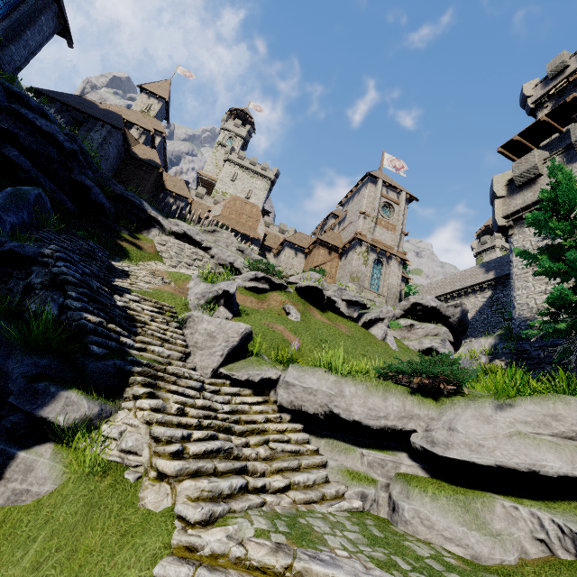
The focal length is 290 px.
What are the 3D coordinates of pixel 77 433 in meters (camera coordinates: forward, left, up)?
(4.50, 3.30, -2.26)

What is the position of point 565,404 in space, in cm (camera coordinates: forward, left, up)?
(555, -534, -223)

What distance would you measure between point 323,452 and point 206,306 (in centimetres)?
614

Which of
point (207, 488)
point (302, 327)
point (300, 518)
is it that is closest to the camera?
point (207, 488)

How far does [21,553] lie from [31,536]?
153mm

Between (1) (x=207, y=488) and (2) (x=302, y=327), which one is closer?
(1) (x=207, y=488)

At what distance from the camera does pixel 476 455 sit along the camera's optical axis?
17.1 feet

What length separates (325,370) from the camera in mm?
7363

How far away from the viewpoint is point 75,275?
7.09 meters

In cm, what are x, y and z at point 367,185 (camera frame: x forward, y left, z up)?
(3362, -919, 1203)

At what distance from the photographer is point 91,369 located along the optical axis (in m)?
5.35

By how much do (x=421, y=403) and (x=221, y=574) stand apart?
5023 mm

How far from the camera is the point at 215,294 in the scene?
1145 cm

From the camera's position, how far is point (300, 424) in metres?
7.24

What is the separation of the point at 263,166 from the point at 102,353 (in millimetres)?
60387

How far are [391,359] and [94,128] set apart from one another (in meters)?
28.8

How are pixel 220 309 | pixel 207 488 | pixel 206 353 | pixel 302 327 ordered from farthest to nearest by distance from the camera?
1. pixel 302 327
2. pixel 220 309
3. pixel 206 353
4. pixel 207 488

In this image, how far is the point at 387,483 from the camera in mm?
6066

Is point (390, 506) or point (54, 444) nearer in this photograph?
point (54, 444)

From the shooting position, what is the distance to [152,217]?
2062 cm

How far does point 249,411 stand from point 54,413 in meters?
3.80

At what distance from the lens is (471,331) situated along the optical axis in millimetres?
33125

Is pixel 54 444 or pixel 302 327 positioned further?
pixel 302 327
